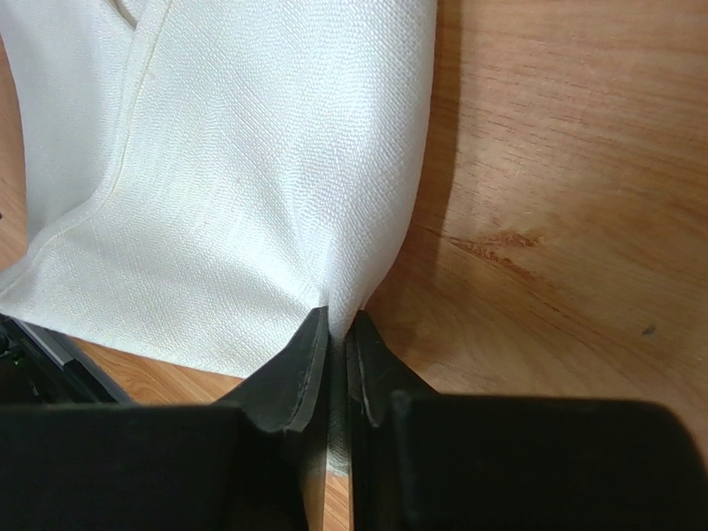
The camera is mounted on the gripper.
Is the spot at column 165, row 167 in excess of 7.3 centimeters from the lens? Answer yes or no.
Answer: Yes.
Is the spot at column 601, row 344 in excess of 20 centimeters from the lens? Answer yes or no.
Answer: No.
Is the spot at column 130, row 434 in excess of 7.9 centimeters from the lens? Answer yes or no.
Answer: No.
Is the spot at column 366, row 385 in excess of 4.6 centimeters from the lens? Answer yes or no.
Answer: Yes.
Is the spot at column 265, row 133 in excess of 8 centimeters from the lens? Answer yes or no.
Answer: Yes.
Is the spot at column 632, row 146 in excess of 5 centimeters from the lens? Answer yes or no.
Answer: Yes.
